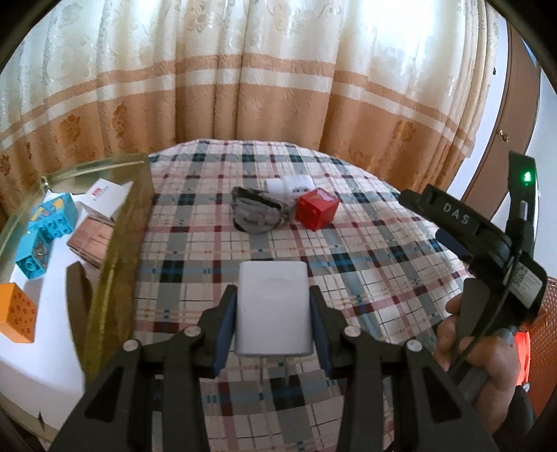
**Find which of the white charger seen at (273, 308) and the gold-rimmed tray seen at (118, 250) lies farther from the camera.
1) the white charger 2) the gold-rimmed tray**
2) the gold-rimmed tray

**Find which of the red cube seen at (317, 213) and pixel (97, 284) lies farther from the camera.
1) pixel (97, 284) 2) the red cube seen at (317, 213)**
2) the red cube seen at (317, 213)

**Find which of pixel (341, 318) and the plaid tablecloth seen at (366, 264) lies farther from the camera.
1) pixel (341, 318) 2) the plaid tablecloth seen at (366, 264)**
2) the plaid tablecloth seen at (366, 264)

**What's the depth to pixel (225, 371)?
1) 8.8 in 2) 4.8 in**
2) 4.8 in

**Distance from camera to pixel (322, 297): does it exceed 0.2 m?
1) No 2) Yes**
1) No

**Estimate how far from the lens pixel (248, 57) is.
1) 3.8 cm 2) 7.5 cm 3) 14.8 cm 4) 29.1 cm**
4) 29.1 cm

